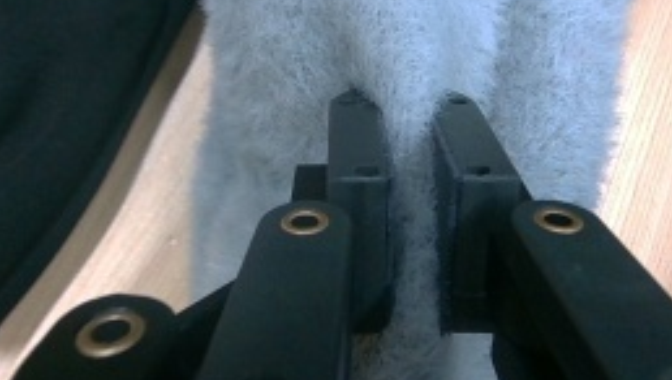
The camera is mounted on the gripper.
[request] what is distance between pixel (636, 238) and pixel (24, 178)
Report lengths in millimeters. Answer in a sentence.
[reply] The vector from pixel (636, 238) to pixel (24, 178) has a length of 189 mm.
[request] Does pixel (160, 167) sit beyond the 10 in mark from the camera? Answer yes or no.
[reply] No.
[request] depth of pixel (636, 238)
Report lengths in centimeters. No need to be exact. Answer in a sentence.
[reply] Pixel (636, 238) lies at roughly 19 cm from the camera.
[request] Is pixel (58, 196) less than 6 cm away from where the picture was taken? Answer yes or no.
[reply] No.
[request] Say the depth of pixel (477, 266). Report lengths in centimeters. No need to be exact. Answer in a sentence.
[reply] Along the camera's viewing axis, pixel (477, 266) is 8 cm out.
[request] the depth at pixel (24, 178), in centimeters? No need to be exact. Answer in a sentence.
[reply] From where the picture was taken, pixel (24, 178) is about 15 cm away.
